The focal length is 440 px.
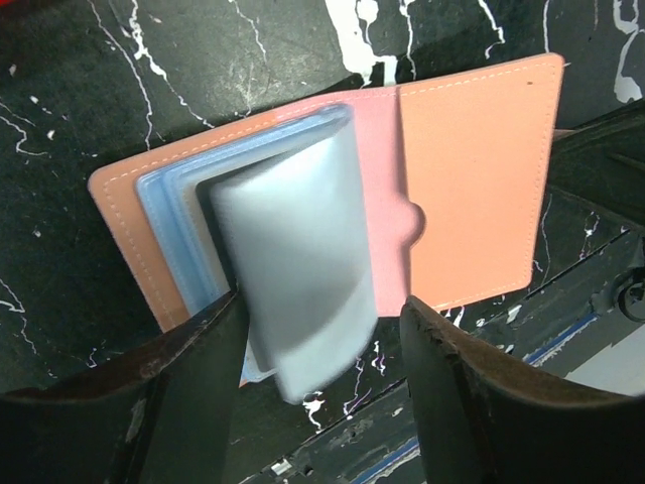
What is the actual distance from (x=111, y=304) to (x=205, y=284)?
0.032m

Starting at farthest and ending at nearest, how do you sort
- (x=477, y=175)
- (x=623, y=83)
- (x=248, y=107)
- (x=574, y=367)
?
(x=574, y=367), (x=623, y=83), (x=477, y=175), (x=248, y=107)

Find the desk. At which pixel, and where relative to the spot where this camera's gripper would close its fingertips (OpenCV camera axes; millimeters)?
(29,121), offset (-75, -50, -37)

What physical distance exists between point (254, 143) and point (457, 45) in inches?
3.41

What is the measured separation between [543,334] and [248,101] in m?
0.268

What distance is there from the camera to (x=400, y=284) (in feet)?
0.609

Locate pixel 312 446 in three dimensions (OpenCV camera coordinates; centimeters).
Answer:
(-0.5, 11.2, 23.7)

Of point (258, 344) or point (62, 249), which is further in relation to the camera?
point (258, 344)

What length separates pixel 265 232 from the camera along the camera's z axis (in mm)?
139

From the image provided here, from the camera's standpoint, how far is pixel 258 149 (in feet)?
0.441

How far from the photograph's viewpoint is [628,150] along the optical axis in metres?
0.163

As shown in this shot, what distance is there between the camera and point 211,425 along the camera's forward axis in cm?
10.3

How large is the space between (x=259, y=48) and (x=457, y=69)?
3.11 inches

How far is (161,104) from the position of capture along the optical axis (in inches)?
4.91

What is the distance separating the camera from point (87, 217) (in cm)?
13.0

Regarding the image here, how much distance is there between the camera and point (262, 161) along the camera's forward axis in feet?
0.445

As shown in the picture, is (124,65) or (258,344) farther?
(258,344)

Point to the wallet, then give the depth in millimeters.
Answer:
[473, 192], 164 millimeters

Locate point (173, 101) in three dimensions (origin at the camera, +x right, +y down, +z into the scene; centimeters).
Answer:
(-4.3, -4.0, 12.6)
